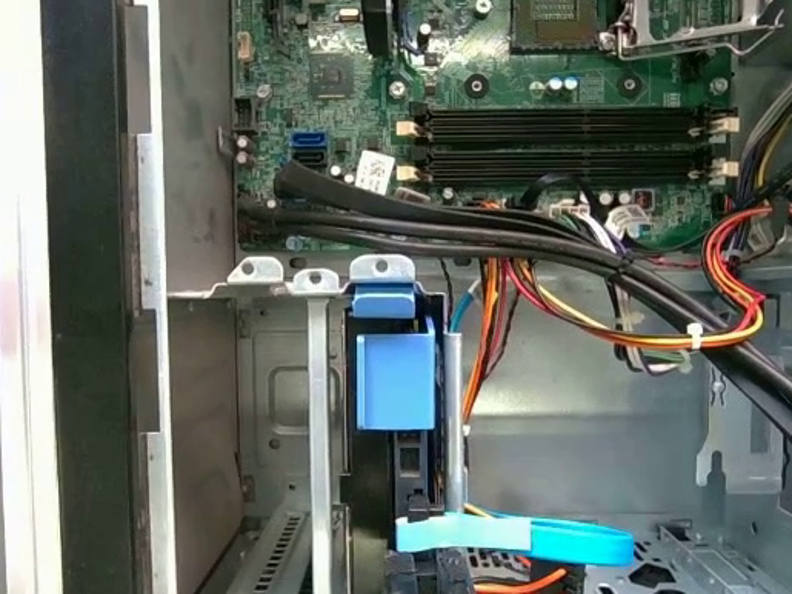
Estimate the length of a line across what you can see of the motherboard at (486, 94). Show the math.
Physical size: about 24.4 cm
Edges: (234, 88), (729, 100)
Size in pixels = sqrt((729 - 234)^2 + (100 - 88)^2) = 495 px
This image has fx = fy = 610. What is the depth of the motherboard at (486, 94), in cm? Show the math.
Distance = focal length * physical size / size in pixels = 610 * 24.4 / 495 = 30.1 cm
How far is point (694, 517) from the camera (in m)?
0.323
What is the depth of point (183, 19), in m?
0.242
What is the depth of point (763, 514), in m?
0.278
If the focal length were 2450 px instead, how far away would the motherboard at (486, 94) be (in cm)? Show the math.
Distance = focal length * physical size / size in pixels = 2450 * 24.4 / 495 = 120.8 cm
